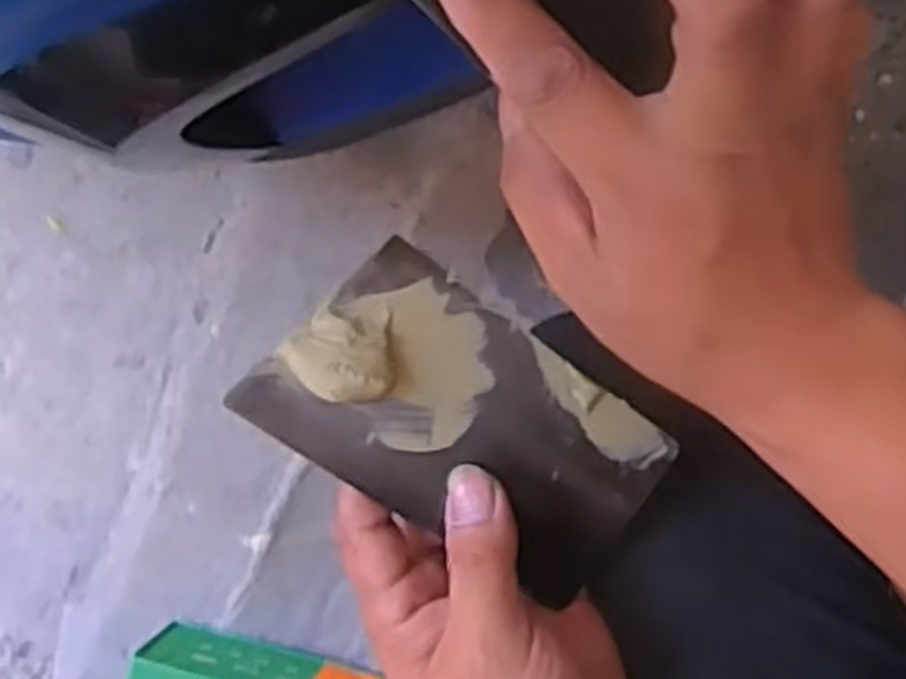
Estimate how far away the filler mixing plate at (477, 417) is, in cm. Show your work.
Opposite edges: (308, 322), (619, 537)
Real size ≈ 12.5 cm
Apparent size = sqrt((619 - 308)^2 + (537 - 322)^2) = 378 px
Focal length ≈ 1080 px
Distance from the camera = focal length * real size / apparent size = 1080 * 12.5 / 378 = 35.7 cm
